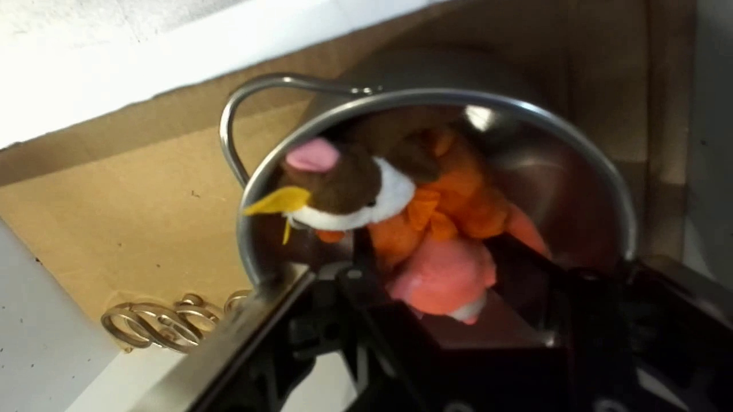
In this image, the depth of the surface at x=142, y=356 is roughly 27 centimeters.
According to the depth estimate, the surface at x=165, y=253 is 23 centimeters from the camera.
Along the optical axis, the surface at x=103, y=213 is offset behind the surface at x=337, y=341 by 11 centimeters.
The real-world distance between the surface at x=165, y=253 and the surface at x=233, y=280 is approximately 4 centimeters.
